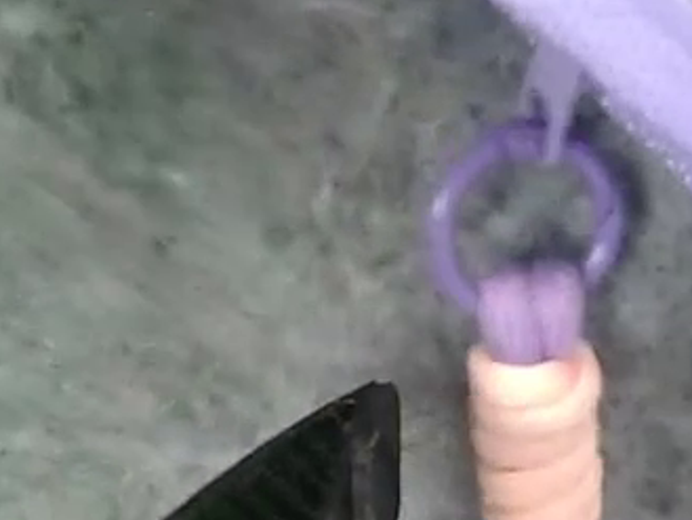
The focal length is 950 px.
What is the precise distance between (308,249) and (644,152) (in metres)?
0.043

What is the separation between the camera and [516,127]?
11.1 centimetres

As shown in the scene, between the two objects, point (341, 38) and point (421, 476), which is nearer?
point (341, 38)

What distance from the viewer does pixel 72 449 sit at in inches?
5.34

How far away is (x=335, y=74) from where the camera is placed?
11.2 centimetres

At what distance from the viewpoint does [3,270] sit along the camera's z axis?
0.127 metres

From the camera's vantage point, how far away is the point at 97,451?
13.5 cm

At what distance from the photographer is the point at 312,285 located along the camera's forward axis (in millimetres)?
122

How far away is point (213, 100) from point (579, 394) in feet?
0.186

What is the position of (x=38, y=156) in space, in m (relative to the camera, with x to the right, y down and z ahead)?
(-0.036, -0.012, 0.120)

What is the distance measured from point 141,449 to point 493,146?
0.064 meters

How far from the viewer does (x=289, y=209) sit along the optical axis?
11.9cm

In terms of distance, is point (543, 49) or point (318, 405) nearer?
point (543, 49)

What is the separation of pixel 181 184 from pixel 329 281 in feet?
0.070

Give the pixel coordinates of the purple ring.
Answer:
(526, 207)

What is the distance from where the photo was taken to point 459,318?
0.399 ft

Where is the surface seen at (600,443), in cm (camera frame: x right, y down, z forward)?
(3.4, 2.5, 12.6)
